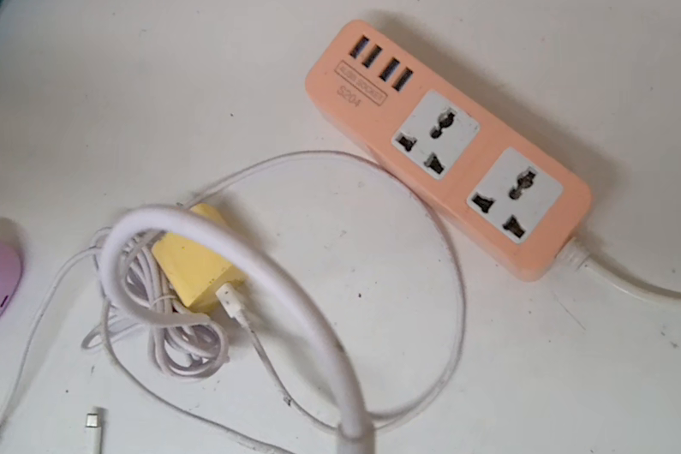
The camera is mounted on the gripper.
If you stood in front of the camera looking at it, would the orange power strip be on your right?
no
For the longest reach from an image edge to the orange power strip, should the arm enter from the left or right edge?
left
